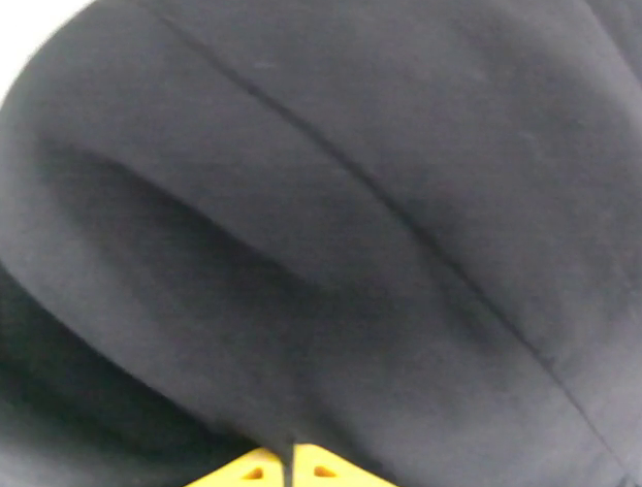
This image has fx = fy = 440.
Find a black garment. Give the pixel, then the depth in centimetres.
column 380, row 192, 11.0cm
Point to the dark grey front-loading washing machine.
Not in view.
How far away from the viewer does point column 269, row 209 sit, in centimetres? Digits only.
10.6
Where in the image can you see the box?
Not in the image.
